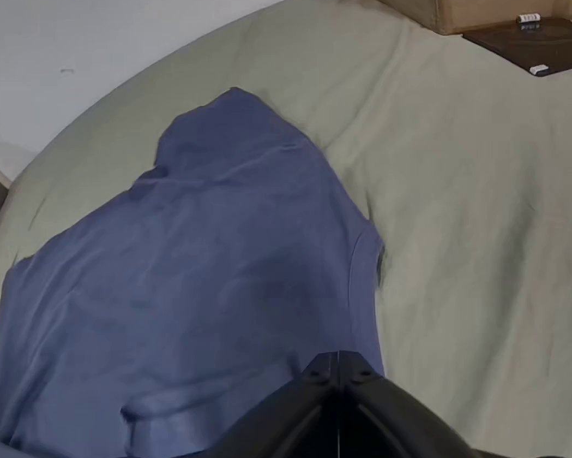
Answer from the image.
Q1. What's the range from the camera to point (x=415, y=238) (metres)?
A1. That's 0.216m.

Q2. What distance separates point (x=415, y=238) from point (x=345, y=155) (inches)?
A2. It's about 4.5in.

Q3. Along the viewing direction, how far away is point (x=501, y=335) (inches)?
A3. Roughly 6.1in.

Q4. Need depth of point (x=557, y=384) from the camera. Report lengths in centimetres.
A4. The camera is 12.1cm from point (x=557, y=384).

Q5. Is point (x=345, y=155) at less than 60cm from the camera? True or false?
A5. true

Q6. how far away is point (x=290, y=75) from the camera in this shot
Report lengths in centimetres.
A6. 42.9cm or so.

